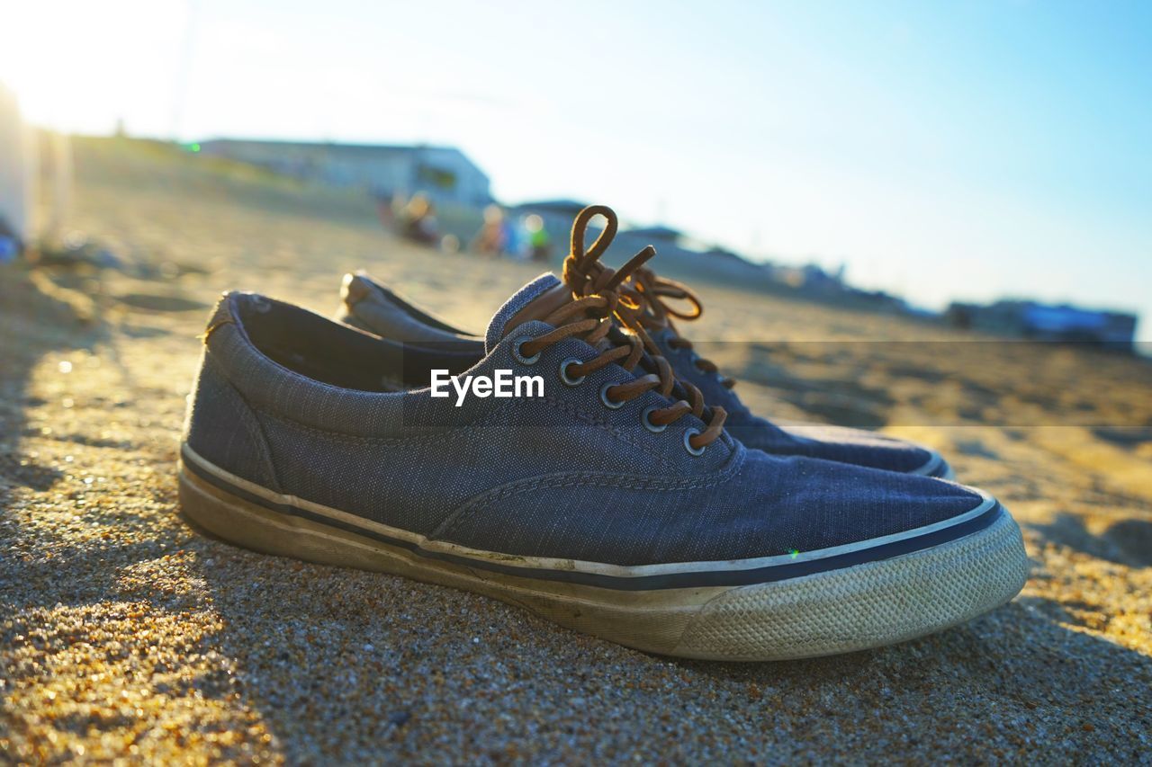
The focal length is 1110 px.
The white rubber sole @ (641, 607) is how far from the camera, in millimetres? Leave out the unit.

349

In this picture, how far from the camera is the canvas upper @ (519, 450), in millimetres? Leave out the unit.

367

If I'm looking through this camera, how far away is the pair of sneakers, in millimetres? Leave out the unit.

365

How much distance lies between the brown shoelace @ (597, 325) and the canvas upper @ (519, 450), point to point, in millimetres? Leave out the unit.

52

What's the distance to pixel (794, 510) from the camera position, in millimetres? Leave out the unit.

359

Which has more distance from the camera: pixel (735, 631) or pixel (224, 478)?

pixel (224, 478)

